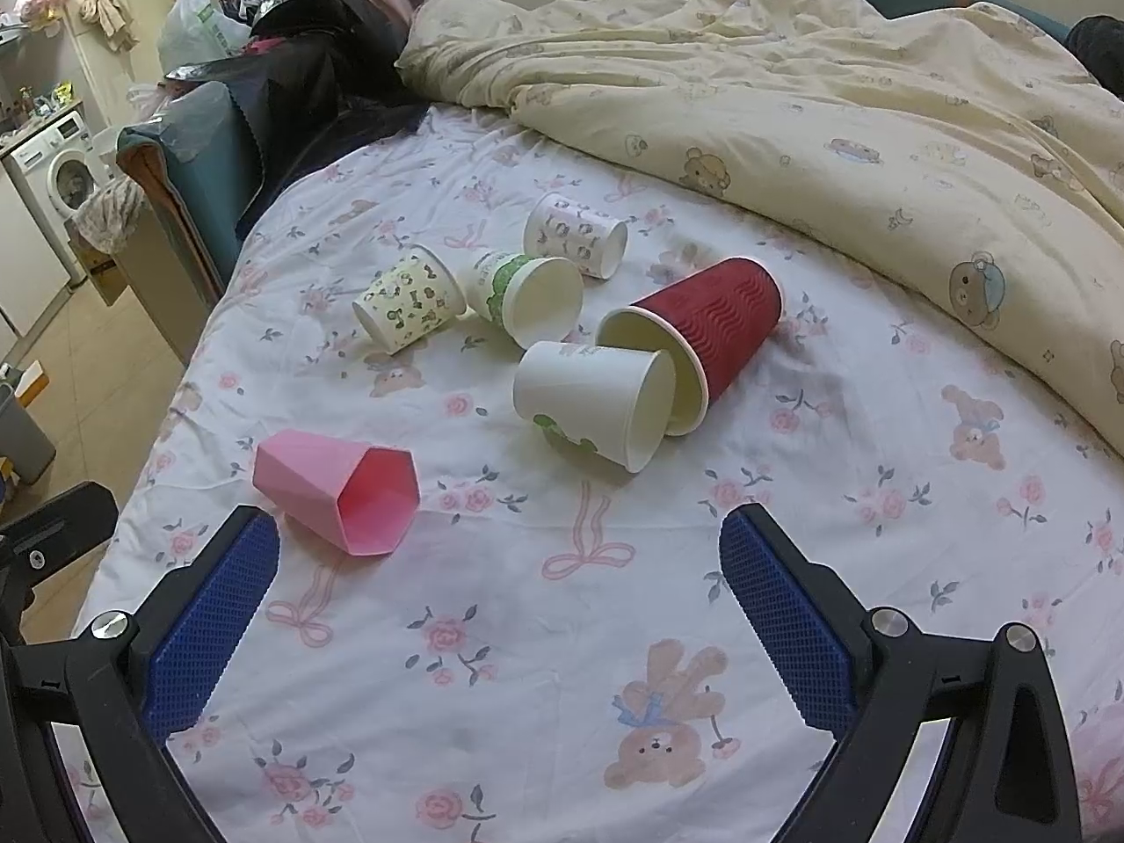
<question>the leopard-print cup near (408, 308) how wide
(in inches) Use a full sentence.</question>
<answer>Width-wise, the leopard-print cup near (408, 308) comes in at 3.1 in.</answer>
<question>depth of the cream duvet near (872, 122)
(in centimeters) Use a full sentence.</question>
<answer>From where the picture was taken, the cream duvet near (872, 122) is about 43.5 cm away.</answer>
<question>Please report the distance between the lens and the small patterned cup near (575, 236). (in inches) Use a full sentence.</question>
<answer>The z-distance from the camera to the small patterned cup near (575, 236) is 17.3 in.</answer>
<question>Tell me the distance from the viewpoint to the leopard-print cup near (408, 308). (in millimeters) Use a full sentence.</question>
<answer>The leopard-print cup near (408, 308) lies at roughly 411 mm from the camera.</answer>
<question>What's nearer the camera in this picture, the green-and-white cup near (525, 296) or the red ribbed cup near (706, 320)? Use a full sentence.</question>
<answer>Of the green-and-white cup near (525, 296) and the red ribbed cup near (706, 320), the camera is closer to the red ribbed cup.</answer>
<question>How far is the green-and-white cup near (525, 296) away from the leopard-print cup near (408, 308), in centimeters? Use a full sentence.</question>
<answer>Measured point to point, the green-and-white cup near (525, 296) and the leopard-print cup near (408, 308) are 9.3 cm apart.</answer>
